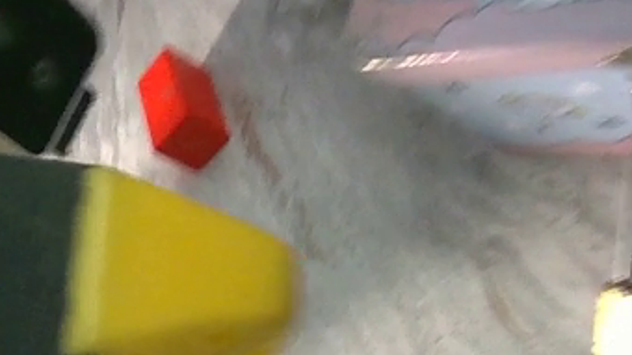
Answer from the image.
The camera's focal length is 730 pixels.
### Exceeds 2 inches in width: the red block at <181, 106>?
no

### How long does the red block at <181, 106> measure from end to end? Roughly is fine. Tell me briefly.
Best guess, 3 inches.

